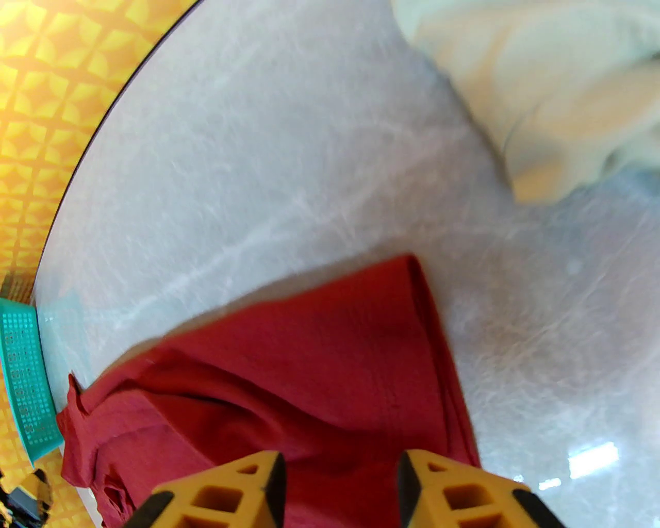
Would pulling the cream garment seen at column 560, row 79 to the left bring it closer to the centre of the photo?
=> Yes
Pushing the cream garment seen at column 560, row 79 rightward: does that bring it nearer the image centre?
=> No
